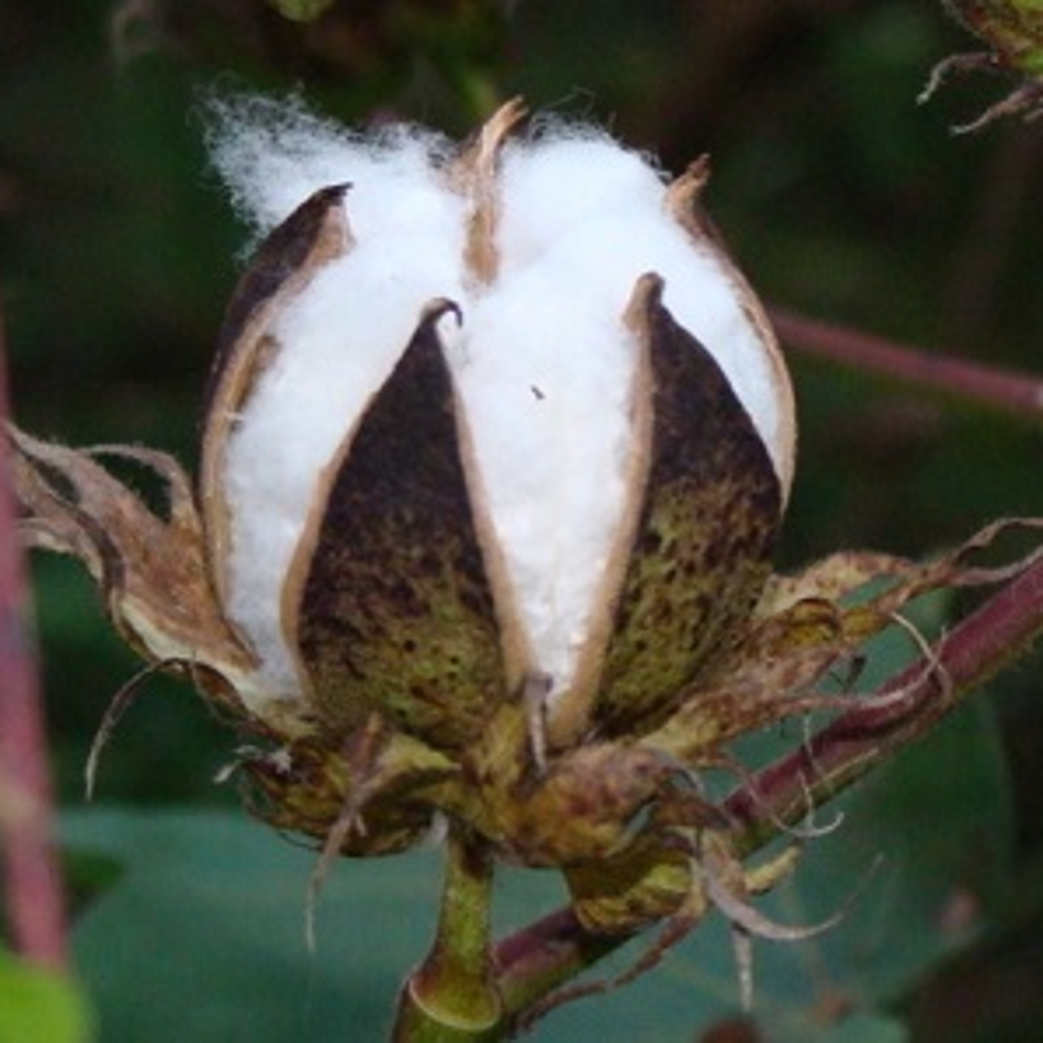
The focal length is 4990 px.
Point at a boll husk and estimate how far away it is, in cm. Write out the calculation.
Location: (477, 505)
Opposite edges: (225, 117), (729, 904)
Size in pixels = sqrt((729 - 225)**2 + (904 - 117)**2) = 935 px
Physical size ~ 5.9 cm
Distance from the camera = focal length * physical size / size in pixels = 4990 * 5.9 / 935 = 31.5 cm
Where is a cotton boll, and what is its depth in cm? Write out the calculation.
Location: (495, 358)
Opposite edges: (439, 141), (551, 701)
Size in pixels = sqrt((551 - 439)**2 + (701 - 141)**2) = 571 px
Physical size ~ 3.6 cm
Distance from the camera = focal length * physical size / size in pixels = 4990 * 3.6 / 571 = 31.5 cm
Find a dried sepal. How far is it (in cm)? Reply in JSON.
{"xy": [124, 551], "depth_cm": 32.7}
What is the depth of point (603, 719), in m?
0.317
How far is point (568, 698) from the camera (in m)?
0.314
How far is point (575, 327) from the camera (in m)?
0.315
